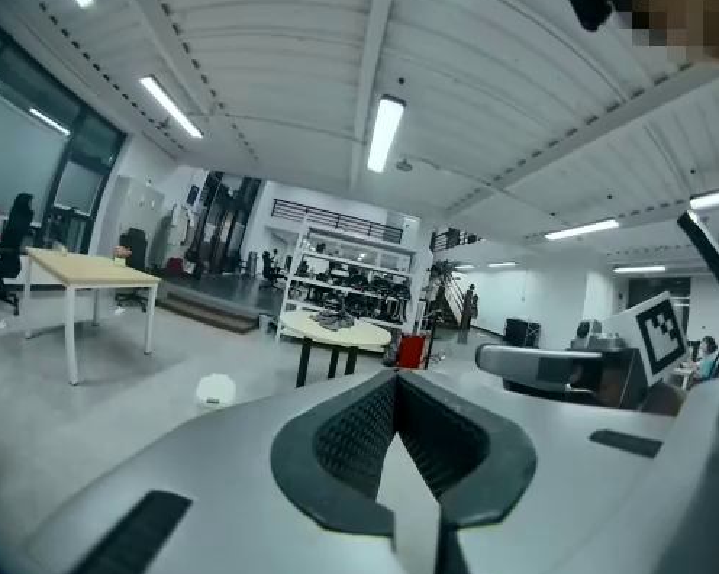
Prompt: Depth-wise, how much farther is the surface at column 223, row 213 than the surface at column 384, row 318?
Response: 2.32 m.

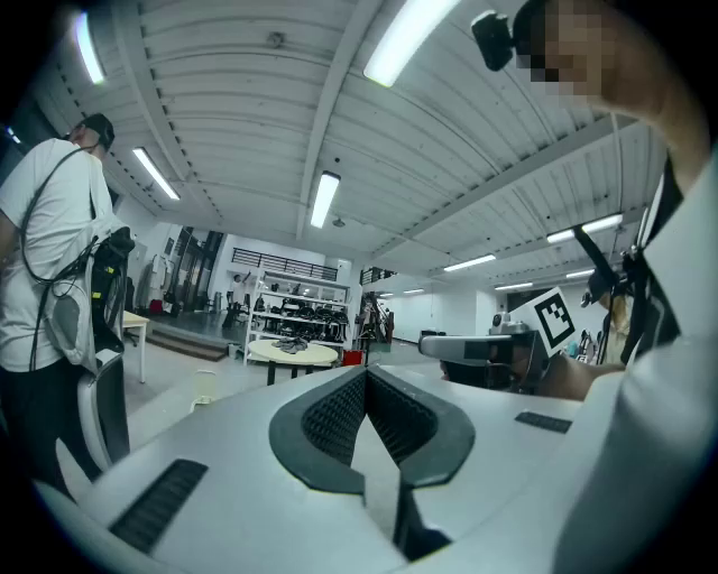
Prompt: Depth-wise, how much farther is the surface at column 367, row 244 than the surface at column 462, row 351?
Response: 3.75 m.

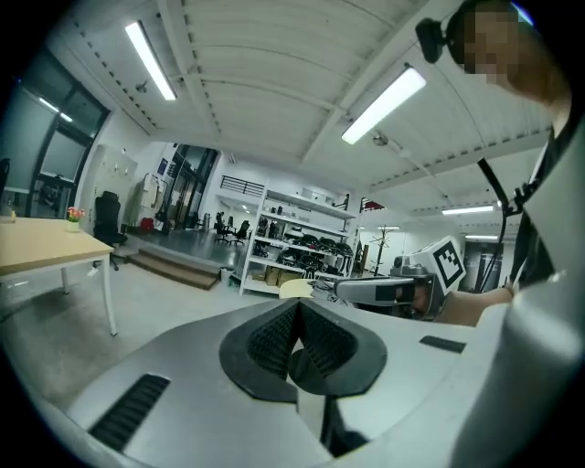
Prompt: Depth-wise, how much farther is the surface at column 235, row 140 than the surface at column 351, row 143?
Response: 0.92 m.

